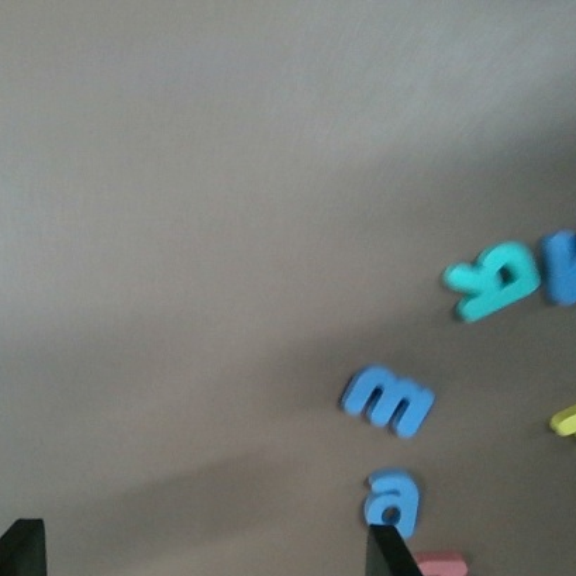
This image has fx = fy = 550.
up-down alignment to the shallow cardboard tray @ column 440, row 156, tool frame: not in view
